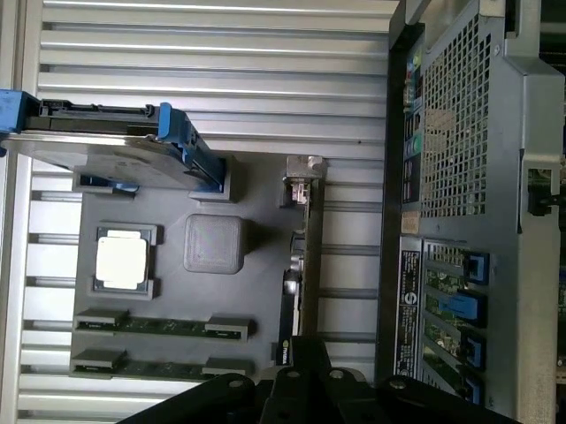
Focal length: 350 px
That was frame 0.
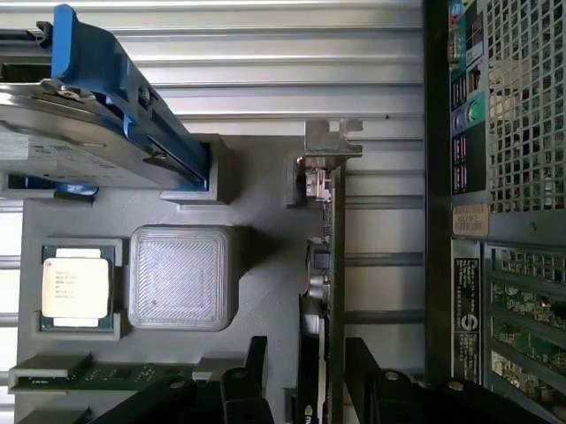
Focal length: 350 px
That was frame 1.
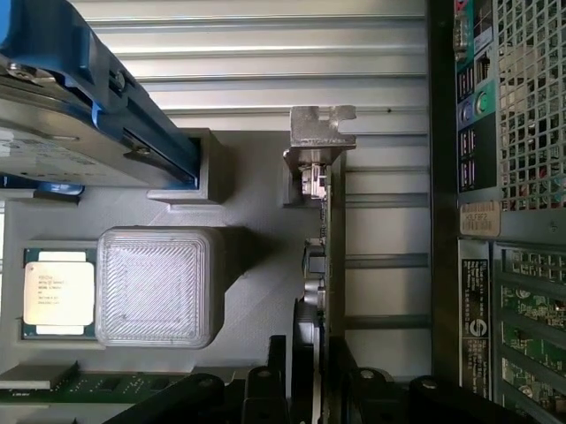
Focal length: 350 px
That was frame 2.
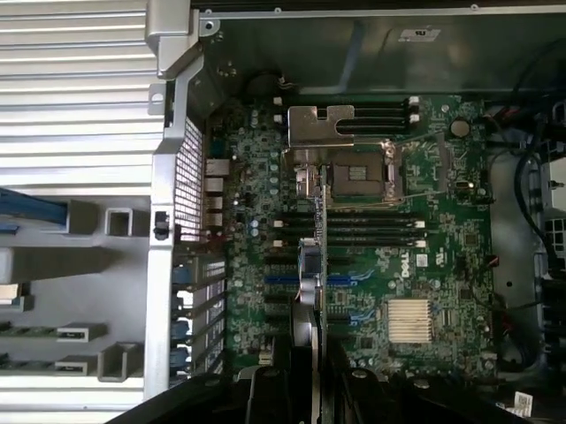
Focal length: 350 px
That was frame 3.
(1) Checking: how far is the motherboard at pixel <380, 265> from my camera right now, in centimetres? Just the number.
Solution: 37.5
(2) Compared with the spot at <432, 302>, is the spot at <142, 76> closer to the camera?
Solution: no
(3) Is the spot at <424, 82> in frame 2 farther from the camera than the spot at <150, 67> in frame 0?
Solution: no
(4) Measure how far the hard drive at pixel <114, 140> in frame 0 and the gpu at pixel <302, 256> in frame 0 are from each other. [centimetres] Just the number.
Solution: 13.6
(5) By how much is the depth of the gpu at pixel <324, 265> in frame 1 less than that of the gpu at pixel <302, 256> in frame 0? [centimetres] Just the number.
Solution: 8.1
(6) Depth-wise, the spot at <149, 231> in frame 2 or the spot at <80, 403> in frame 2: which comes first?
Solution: spot at <149, 231> in frame 2
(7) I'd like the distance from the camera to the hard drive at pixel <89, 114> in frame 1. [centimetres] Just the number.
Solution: 9.9
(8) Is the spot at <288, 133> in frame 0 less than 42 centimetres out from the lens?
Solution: yes
